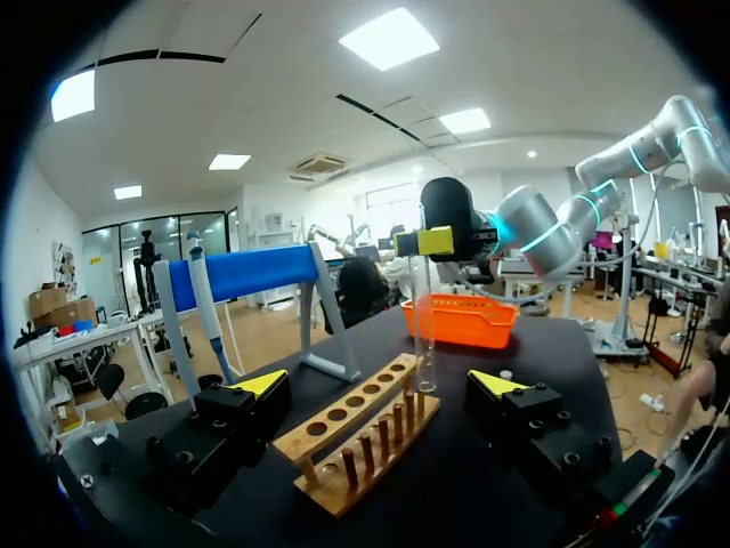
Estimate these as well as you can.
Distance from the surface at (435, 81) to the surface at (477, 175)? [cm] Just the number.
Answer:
330
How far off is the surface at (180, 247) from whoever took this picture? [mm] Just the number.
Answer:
4129
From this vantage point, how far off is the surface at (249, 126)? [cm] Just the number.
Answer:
213
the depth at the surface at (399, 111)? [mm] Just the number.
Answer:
2355
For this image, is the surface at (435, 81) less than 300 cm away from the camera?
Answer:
Yes
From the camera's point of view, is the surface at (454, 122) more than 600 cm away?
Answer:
No
